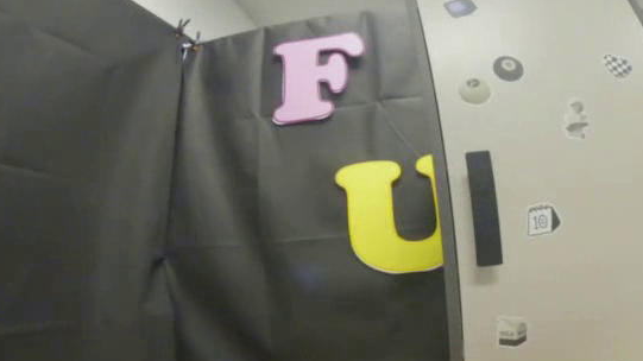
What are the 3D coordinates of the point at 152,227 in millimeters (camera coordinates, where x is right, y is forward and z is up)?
(-497, 1025, -148)

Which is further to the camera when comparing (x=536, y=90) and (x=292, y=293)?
(x=292, y=293)

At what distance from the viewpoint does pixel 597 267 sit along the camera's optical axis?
371 mm

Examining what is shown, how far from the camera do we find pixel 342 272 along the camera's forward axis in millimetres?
914

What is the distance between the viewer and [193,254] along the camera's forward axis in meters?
1.02

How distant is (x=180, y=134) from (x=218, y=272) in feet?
1.70

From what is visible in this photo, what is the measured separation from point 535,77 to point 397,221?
0.55 metres

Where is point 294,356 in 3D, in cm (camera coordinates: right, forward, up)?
(-8.3, 90.0, -52.5)

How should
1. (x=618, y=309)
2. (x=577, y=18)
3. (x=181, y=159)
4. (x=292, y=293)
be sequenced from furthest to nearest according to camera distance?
1. (x=181, y=159)
2. (x=292, y=293)
3. (x=577, y=18)
4. (x=618, y=309)

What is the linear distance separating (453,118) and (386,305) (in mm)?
593

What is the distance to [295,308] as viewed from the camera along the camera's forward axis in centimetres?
92.6

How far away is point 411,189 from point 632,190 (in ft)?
1.92

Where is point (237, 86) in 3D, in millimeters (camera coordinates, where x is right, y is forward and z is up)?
(-283, 1198, 354)

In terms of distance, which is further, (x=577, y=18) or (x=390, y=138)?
(x=390, y=138)

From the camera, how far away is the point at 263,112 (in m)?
1.14

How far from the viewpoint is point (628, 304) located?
34.2cm

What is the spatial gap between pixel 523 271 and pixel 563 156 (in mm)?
178

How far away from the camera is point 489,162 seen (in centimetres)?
45.2

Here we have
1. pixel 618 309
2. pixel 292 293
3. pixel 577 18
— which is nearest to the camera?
pixel 618 309

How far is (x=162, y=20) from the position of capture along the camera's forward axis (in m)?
1.21

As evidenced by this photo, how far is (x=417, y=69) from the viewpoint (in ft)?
3.50

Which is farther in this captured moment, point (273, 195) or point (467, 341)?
point (273, 195)

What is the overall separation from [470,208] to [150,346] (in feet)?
3.01
